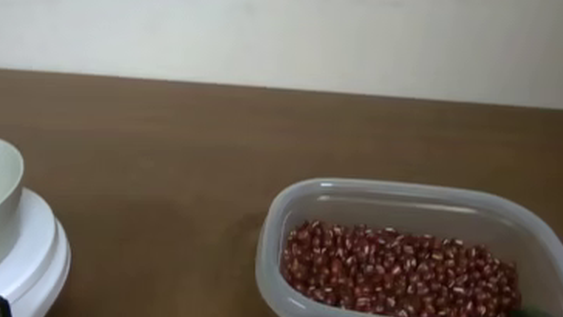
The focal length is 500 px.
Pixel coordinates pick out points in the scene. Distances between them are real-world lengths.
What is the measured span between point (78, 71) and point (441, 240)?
0.508 metres

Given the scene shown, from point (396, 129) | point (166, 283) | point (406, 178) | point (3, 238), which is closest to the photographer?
point (3, 238)

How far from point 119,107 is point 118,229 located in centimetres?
21.7

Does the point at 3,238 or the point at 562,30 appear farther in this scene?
the point at 562,30

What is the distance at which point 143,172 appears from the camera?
0.448 metres

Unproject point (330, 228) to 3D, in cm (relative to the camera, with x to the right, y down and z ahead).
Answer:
(3.0, 4.3, 31.4)

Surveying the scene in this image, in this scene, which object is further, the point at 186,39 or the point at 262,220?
the point at 186,39

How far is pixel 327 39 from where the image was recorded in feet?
1.937

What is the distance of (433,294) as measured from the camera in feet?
0.933

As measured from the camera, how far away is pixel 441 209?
1.029 feet

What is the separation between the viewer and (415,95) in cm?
61.6

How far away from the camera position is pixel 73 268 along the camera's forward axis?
1.126 feet

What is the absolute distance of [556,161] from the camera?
501 millimetres

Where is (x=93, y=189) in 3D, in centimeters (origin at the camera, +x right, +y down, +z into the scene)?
(-16.1, 2.6, 42.3)

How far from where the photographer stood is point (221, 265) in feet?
1.164

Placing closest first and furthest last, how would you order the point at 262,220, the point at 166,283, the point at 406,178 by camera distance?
1. the point at 166,283
2. the point at 262,220
3. the point at 406,178

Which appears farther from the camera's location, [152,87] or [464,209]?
[152,87]

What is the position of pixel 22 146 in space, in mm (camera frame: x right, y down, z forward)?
(-252, -12, 477)

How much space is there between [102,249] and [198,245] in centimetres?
6.9

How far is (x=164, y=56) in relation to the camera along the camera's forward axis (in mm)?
615

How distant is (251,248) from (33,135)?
0.275 meters

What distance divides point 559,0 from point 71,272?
1.805ft

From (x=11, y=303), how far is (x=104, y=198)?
14.3cm
